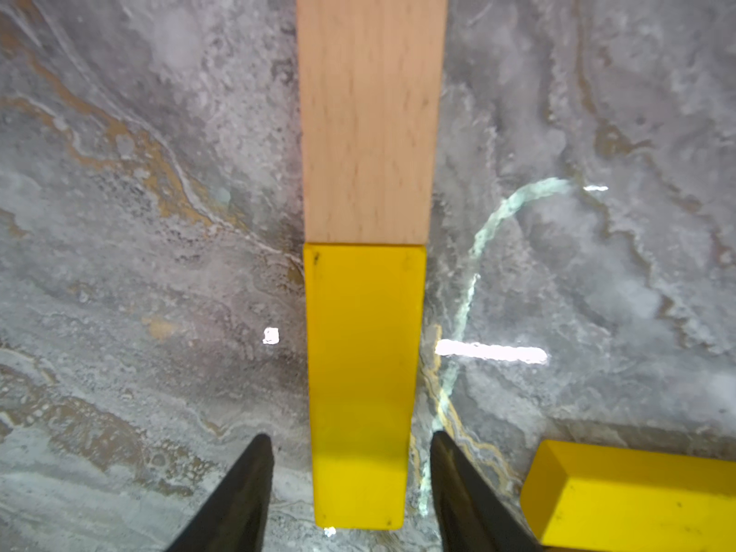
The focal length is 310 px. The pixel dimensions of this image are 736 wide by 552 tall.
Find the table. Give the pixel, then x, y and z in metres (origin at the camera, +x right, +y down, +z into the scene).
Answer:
(630,142), at (0.067, -0.032, 0.082)

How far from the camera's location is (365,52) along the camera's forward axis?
0.199 ft

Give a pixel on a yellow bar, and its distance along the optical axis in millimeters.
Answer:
(363, 382), 85 millimeters

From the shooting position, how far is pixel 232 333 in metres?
0.096

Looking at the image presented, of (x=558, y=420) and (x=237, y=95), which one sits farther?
(x=558, y=420)

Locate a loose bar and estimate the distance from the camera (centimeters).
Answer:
(659,497), 10.1 centimeters

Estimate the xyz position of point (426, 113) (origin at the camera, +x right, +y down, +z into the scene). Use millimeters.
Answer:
(12, -32, 65)

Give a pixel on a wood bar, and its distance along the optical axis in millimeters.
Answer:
[370, 118], 65 millimeters

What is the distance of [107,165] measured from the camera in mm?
79

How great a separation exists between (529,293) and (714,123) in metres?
0.057

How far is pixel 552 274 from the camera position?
0.093 meters

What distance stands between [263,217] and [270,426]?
2.74 inches

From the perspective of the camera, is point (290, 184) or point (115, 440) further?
point (115, 440)

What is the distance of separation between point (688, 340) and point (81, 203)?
0.184 metres

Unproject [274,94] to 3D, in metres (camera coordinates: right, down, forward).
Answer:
(-0.023, -0.042, 0.075)

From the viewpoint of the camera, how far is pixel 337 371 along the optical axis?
0.084 m

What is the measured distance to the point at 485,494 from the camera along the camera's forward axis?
0.234 ft

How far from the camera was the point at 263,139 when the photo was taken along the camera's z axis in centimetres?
7.8

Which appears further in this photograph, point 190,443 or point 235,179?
point 190,443

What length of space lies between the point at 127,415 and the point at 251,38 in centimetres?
11.9

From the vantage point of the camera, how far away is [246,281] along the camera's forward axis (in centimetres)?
9.1
